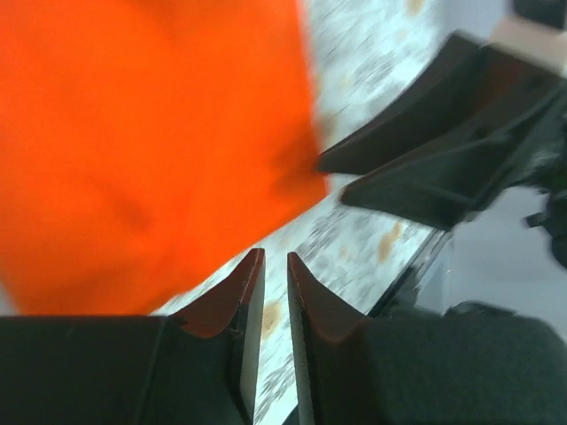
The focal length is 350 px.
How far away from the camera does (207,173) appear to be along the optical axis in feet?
0.638

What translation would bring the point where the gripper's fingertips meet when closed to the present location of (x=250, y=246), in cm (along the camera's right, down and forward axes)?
(-1.6, 0.3, 8.5)

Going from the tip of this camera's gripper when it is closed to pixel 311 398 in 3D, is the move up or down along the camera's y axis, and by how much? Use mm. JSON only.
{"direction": "down", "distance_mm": 17}

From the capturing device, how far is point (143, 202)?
0.162m

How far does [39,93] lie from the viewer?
12.8 centimetres

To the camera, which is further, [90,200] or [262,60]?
[262,60]

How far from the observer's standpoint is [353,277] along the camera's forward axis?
1.218 feet

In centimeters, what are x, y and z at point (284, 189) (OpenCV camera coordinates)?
(0.6, -1.9, 25.0)

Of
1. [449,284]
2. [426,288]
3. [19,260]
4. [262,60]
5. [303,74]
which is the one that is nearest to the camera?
[19,260]

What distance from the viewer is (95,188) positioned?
0.146 m

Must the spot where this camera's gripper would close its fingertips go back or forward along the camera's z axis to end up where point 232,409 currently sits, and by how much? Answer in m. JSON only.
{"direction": "back", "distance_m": 0.077}

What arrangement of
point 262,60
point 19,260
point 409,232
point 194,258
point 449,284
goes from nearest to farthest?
1. point 19,260
2. point 194,258
3. point 262,60
4. point 409,232
5. point 449,284

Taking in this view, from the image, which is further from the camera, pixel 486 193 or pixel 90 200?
pixel 486 193

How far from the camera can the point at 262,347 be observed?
27.3cm

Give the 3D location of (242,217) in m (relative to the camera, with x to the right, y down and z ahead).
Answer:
(-0.022, 0.001, 0.222)

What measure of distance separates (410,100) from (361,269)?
21.8 cm

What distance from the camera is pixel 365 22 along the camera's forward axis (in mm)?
310

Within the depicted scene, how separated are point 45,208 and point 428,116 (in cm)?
21.1

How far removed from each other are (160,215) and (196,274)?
1.71 inches

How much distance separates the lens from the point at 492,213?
0.612 meters

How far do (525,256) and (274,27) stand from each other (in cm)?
62.0

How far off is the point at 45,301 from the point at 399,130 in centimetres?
20.7

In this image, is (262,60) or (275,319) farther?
(275,319)

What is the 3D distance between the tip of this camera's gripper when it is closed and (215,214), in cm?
6.6

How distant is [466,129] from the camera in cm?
18.4

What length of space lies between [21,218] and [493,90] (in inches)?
9.68

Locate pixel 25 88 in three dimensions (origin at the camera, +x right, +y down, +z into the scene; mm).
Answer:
(-92, -46, 126)
